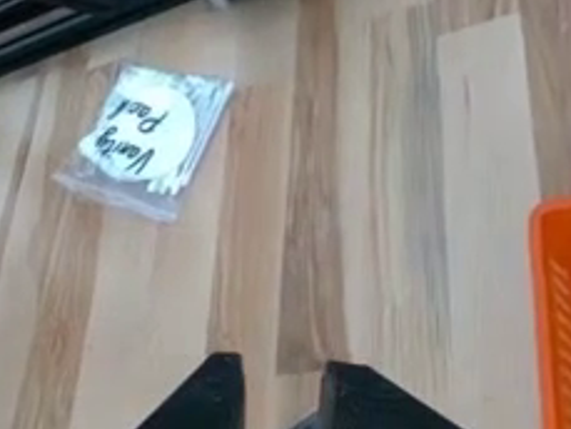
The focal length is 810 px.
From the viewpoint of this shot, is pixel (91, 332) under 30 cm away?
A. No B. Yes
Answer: A
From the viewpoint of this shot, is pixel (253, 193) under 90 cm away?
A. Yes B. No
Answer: A
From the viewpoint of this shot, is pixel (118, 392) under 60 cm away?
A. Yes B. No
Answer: A
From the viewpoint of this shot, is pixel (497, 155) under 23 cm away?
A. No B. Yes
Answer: A
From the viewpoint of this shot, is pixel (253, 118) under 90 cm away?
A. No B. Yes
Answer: B
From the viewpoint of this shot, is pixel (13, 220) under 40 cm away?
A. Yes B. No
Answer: B
